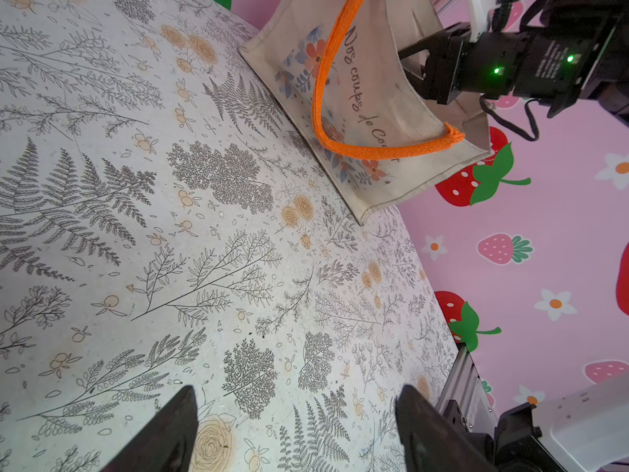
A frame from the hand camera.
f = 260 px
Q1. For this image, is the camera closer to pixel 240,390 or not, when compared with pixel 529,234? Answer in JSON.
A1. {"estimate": true}

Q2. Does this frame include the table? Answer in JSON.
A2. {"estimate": true}

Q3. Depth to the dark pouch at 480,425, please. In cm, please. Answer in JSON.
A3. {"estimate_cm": null}

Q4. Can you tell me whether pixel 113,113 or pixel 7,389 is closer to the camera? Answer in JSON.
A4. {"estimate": "pixel 7,389"}

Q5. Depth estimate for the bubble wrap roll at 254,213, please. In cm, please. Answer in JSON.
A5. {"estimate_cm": null}

